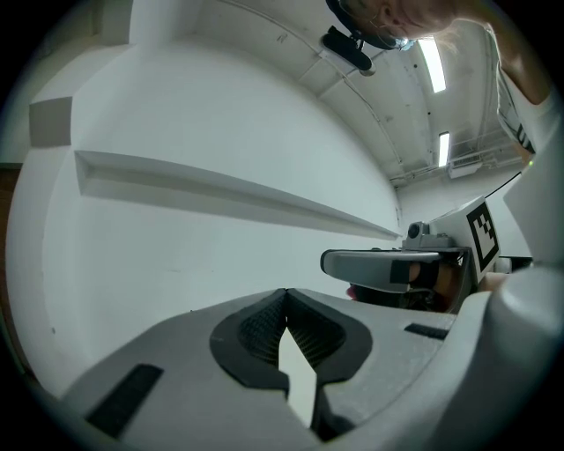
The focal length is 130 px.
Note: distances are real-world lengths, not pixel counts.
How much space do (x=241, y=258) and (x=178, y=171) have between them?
546 millimetres

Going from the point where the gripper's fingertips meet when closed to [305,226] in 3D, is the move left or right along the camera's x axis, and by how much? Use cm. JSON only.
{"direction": "right", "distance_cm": 16.4}

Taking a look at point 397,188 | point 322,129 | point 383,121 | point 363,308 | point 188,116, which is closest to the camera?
point 363,308

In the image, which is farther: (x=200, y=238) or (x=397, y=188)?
(x=397, y=188)

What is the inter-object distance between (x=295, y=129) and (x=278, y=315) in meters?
1.223

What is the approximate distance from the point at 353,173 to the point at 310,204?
975 mm

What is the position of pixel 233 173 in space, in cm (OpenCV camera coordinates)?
(-24.0, -23.8, 59.4)

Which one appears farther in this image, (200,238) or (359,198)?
(359,198)

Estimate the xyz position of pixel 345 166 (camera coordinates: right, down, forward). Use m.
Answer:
(0.700, -0.644, 1.367)

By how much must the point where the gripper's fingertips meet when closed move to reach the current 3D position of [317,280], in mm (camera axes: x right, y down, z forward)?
(270, 408, 898)

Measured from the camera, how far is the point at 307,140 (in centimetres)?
103.0

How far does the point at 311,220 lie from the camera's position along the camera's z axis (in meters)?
1.078

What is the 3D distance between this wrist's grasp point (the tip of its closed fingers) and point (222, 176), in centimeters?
62.3

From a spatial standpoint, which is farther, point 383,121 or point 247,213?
point 383,121

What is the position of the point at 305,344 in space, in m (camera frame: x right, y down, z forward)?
(0.016, 0.091, 0.078)

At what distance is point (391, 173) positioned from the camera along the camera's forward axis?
9.986 ft

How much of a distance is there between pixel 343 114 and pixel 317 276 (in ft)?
8.052

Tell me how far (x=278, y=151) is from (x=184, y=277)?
881mm

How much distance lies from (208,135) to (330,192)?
936mm

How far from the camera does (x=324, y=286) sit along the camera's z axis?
1047 mm

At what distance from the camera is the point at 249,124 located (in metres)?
0.701

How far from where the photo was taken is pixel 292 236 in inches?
36.57

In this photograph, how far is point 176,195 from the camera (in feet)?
1.826

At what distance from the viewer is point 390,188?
313.5 cm

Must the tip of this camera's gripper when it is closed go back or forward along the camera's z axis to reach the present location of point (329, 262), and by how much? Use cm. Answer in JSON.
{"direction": "forward", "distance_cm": 3.0}

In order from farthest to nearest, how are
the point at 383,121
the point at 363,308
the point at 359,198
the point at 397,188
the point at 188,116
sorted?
1. the point at 397,188
2. the point at 383,121
3. the point at 359,198
4. the point at 188,116
5. the point at 363,308

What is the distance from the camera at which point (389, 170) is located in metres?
2.934
